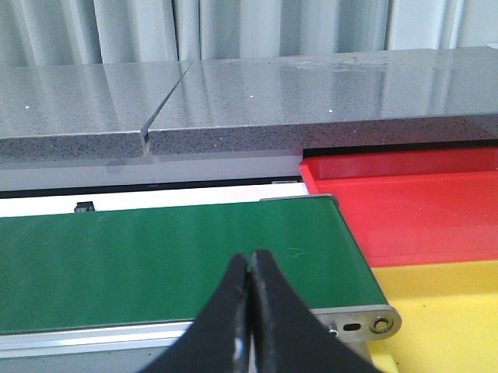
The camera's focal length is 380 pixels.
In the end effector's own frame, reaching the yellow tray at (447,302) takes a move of 16.9 centimeters to the right, 14.5 centimeters down and 17.0 centimeters forward.
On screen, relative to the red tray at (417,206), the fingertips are lower.
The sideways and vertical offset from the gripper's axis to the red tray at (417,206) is 21.2 centimeters to the right and 13.1 centimeters down.
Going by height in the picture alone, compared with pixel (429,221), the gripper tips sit lower.
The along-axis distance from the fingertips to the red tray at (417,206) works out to 33.6 centimeters.
